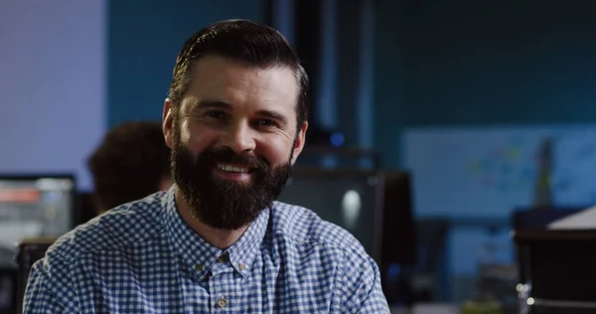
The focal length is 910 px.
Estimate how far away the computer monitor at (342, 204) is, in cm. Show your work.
Edges: (279, 200), (411, 200)
Real span ≈ 36.9 cm
Apparent span = 411 − 279 = 132 px
Depth = focal length × real span ÷ apparent span = 910 × 36.9 ÷ 132 = 254.4 cm
